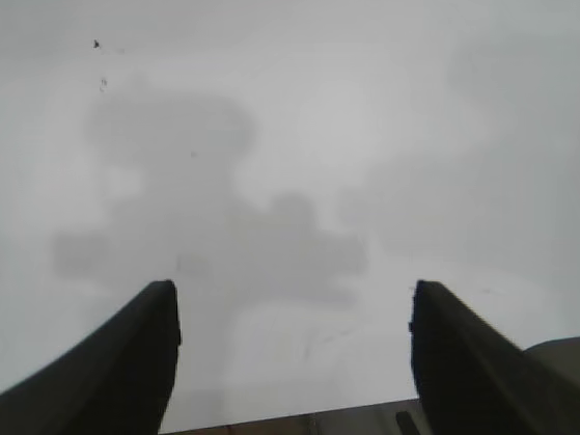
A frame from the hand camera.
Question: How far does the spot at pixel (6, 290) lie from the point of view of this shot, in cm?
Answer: Around 30.3 centimeters

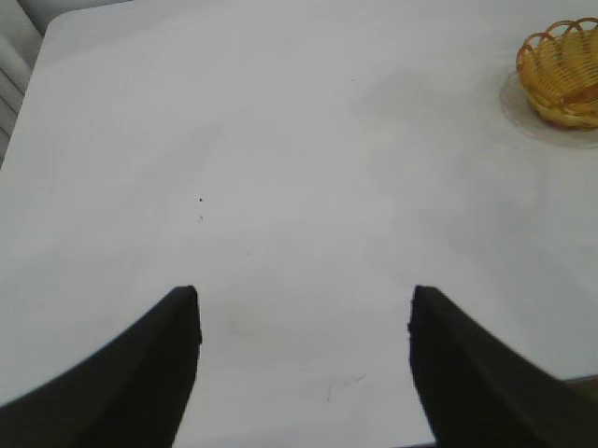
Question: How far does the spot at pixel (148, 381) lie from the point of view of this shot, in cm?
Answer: Around 8.8 centimeters

